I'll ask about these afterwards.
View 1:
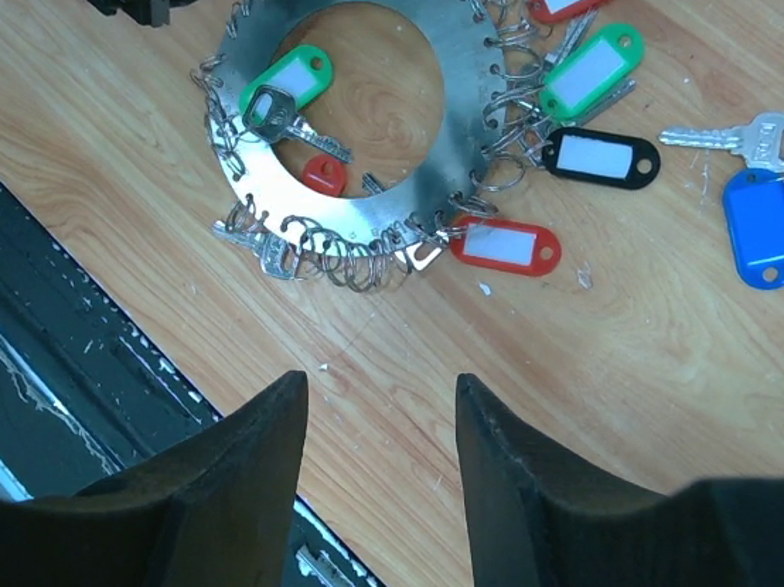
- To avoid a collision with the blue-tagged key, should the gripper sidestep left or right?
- Left.
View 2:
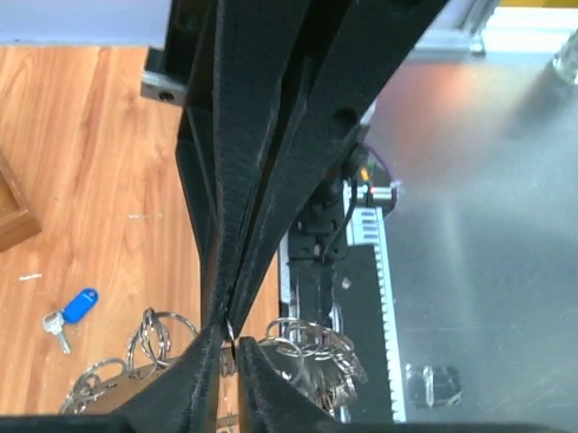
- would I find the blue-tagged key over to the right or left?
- Left.
